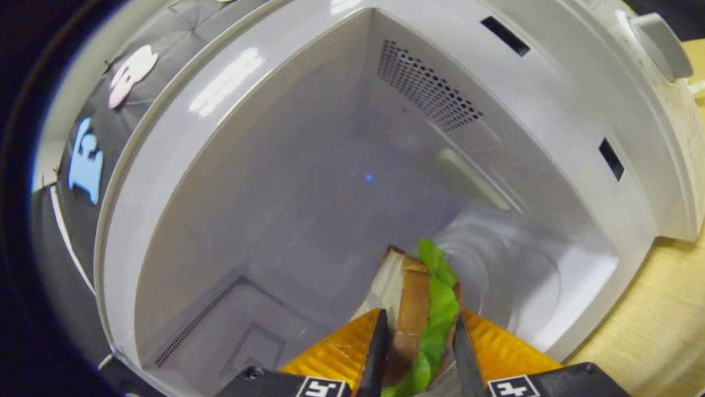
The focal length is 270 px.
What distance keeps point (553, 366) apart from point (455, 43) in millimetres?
139

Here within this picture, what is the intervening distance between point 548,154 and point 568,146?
0.036ft

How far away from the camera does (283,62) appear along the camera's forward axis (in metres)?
0.079

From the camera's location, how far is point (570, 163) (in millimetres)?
72

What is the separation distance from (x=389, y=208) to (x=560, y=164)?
266 millimetres

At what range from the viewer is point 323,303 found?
13.15 inches

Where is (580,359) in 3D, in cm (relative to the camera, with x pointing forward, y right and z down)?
(7.3, 12.0, 10.5)

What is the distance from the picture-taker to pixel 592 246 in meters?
0.087

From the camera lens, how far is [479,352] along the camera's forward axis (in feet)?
0.257

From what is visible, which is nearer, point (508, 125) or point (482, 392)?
point (482, 392)

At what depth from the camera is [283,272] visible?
33.3 centimetres

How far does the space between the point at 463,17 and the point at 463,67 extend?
25 mm

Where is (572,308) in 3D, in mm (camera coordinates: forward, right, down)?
(80, 103, 61)

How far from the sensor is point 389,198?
0.333 metres

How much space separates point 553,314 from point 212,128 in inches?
7.08

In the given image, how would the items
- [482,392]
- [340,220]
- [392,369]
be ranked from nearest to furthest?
[482,392]
[392,369]
[340,220]

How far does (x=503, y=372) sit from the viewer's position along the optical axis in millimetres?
60

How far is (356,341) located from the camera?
100 mm

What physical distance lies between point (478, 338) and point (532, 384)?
0.157 feet

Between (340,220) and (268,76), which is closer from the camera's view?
(268,76)

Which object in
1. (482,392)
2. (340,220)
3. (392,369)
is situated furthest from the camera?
(340,220)

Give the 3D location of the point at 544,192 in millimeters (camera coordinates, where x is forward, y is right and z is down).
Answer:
(97, 89, -4)

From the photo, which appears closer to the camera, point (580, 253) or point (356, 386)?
point (356, 386)
